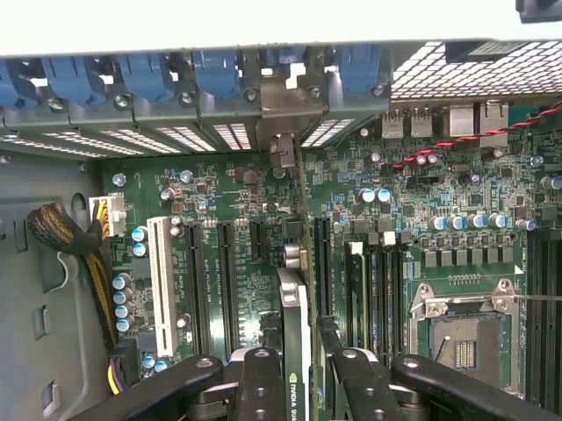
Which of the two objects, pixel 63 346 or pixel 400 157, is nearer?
pixel 63 346

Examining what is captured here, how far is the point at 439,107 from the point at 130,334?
0.236 meters

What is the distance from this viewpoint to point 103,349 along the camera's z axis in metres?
0.217

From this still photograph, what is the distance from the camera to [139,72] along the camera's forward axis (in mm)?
94

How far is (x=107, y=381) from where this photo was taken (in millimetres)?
219

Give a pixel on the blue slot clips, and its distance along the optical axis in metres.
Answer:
(220, 78), 0.098 metres

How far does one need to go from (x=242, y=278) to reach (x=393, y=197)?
0.111 m

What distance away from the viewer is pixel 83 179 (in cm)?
20.5

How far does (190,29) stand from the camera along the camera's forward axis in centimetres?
6.7

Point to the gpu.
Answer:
(295, 325)

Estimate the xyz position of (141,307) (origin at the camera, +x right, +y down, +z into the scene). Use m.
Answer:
(-0.089, 0.060, 0.221)

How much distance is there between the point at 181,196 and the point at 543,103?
0.745 feet

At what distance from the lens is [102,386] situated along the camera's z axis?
0.699ft

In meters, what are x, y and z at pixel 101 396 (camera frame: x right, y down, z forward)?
(-0.110, 0.112, 0.211)

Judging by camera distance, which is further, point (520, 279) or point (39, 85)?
point (520, 279)

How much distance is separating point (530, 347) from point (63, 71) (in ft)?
0.989

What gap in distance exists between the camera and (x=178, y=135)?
0.142m

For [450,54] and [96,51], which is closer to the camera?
[96,51]

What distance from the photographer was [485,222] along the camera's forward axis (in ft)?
0.740
